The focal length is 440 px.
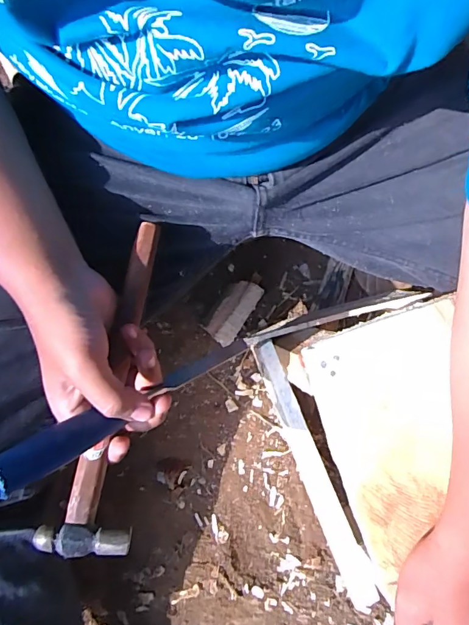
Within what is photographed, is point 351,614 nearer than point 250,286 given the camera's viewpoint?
No

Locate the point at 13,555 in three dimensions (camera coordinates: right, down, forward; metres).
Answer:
(-0.191, 0.209, 0.379)

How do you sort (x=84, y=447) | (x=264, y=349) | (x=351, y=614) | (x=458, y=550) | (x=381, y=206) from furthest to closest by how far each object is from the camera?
(x=351, y=614), (x=264, y=349), (x=381, y=206), (x=458, y=550), (x=84, y=447)

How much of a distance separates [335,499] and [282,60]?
42.6 centimetres

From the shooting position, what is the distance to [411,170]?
0.37m

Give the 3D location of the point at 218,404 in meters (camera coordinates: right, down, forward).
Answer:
(-0.021, 0.119, 0.569)

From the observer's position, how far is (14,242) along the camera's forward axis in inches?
11.65

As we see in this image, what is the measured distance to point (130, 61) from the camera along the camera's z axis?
24.1 cm

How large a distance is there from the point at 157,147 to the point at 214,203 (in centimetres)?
7.0

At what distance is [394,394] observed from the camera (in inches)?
14.35

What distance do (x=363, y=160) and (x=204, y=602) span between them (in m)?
0.56

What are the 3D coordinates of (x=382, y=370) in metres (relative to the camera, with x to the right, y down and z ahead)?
(0.123, 0.048, 0.367)

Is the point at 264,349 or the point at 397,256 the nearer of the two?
the point at 397,256

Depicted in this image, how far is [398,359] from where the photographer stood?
0.37m

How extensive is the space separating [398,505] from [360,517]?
0.03 m

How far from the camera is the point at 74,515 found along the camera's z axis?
0.31 metres

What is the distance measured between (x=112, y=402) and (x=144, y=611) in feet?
1.40

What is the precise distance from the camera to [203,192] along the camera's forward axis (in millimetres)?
359

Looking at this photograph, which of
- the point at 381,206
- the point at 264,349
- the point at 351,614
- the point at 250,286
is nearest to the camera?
the point at 381,206

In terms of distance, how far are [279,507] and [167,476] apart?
152 millimetres

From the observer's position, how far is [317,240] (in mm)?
431

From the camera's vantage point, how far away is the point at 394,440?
14.42 inches

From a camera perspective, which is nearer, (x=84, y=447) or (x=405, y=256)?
(x=84, y=447)
